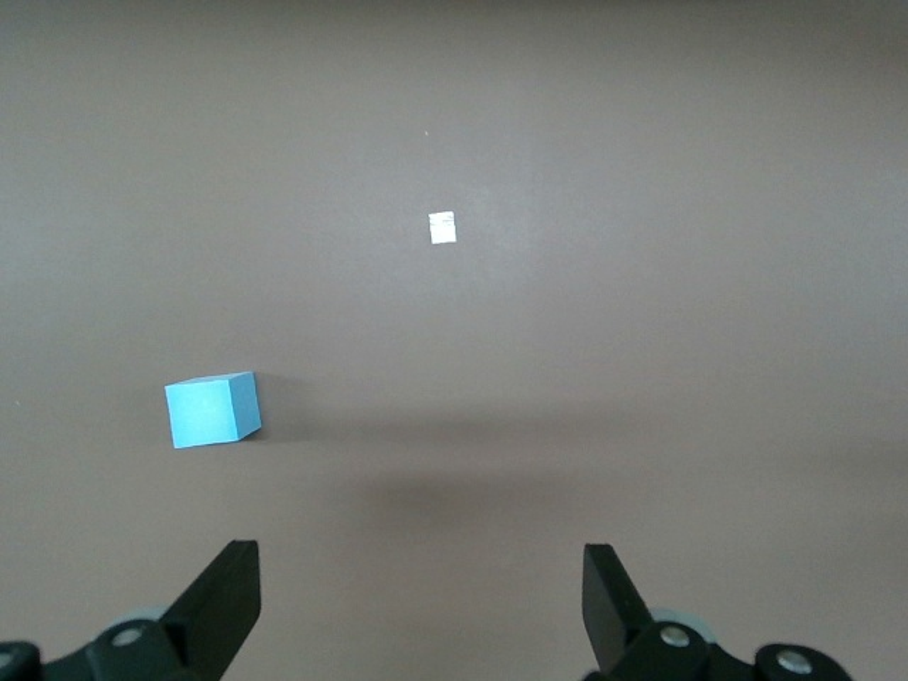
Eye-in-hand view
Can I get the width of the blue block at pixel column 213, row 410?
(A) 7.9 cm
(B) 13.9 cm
(A)
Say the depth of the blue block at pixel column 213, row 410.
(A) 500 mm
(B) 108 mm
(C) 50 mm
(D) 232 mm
(A)
